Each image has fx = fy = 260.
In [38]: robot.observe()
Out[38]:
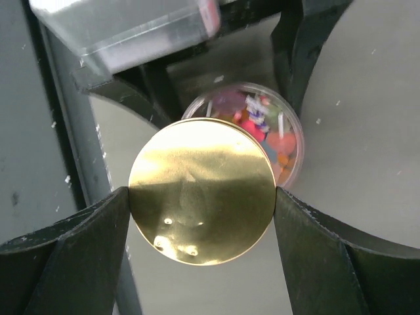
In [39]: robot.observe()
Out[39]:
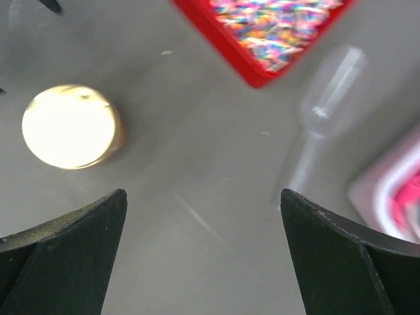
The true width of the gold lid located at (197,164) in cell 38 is 80 millimeters.
